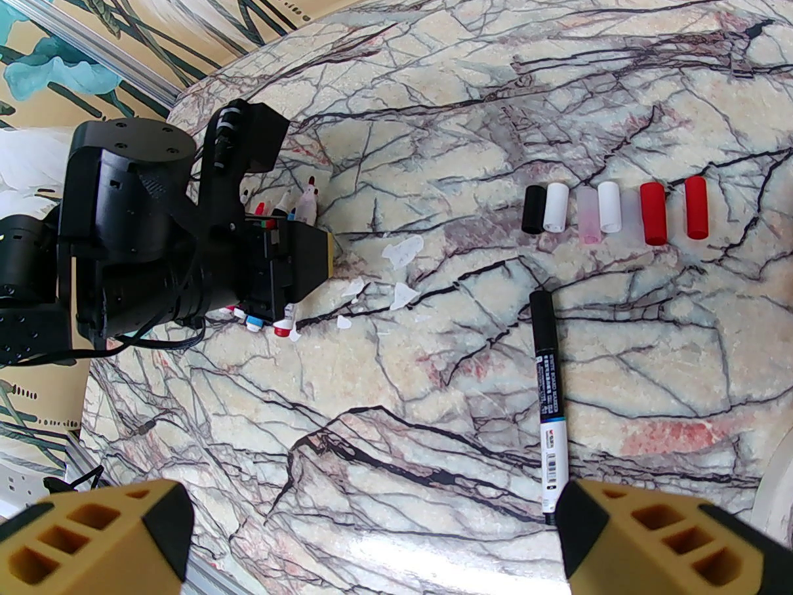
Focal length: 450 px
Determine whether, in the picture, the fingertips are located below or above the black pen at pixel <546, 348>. Below
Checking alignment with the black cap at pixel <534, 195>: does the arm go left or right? Right
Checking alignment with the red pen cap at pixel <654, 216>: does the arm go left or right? Right
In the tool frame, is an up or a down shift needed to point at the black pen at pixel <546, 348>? Down
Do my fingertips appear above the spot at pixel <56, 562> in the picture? Yes
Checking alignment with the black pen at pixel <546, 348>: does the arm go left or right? Right
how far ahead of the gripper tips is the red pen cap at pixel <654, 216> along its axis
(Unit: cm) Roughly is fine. About 16 cm
